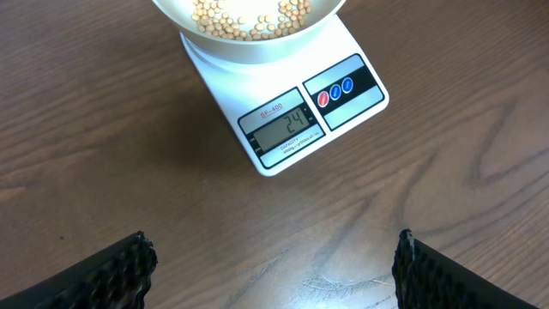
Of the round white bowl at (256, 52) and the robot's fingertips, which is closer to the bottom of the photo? the robot's fingertips
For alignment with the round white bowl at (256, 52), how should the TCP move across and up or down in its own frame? left: 1.5 centimeters and up: 4.9 centimeters
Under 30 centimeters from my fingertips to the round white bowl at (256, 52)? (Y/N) Y
